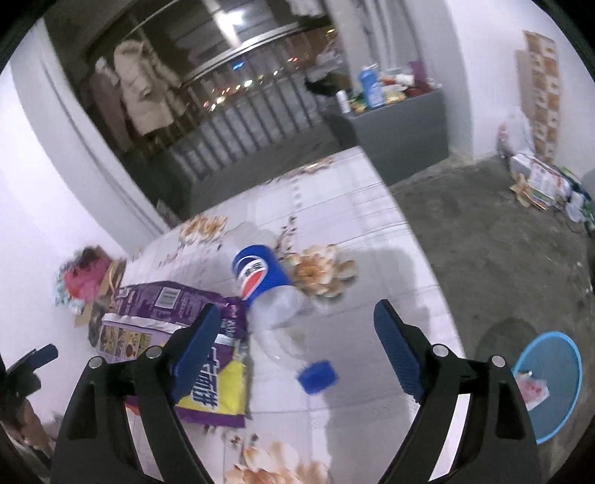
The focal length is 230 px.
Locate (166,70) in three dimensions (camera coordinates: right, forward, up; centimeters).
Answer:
(-116.7, 134.9, 157.9)

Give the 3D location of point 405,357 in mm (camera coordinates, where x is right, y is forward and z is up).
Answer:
(41, 71, -41)

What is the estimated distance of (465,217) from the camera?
75.4 centimetres

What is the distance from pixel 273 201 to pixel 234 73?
6.846ft

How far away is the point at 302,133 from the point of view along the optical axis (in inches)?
82.46

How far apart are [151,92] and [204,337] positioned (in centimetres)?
194.7

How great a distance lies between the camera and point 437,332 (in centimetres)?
17.9

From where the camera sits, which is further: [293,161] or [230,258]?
[293,161]

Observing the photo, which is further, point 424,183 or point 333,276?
point 424,183

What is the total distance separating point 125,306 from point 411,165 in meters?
1.224

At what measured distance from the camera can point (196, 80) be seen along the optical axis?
1.632m

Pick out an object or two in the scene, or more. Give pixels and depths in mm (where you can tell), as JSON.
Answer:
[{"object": "clear plastic Pepsi bottle", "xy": [275, 298]}, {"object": "floral tablecloth", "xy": [353, 209], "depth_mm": 336}, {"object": "purple snack bag", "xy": [175, 328]}, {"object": "blue bin", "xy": [558, 376]}]

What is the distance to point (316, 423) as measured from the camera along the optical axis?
0.164 m

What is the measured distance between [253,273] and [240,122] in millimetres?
2293

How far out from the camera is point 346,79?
113.8cm

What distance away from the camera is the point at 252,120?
206.0 centimetres

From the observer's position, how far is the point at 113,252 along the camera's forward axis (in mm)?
1124
